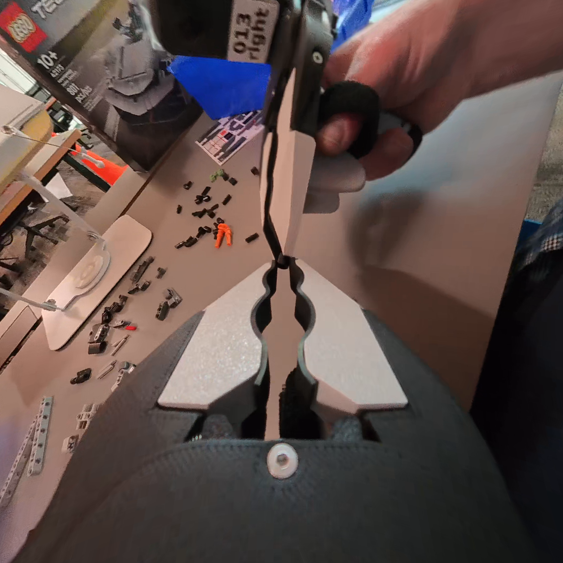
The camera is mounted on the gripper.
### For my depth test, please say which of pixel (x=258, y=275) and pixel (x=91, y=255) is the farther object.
Pixel (x=91, y=255).

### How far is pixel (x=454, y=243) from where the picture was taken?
184 millimetres.

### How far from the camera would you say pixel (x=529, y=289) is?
144 millimetres.

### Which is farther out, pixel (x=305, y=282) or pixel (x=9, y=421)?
Pixel (x=9, y=421).

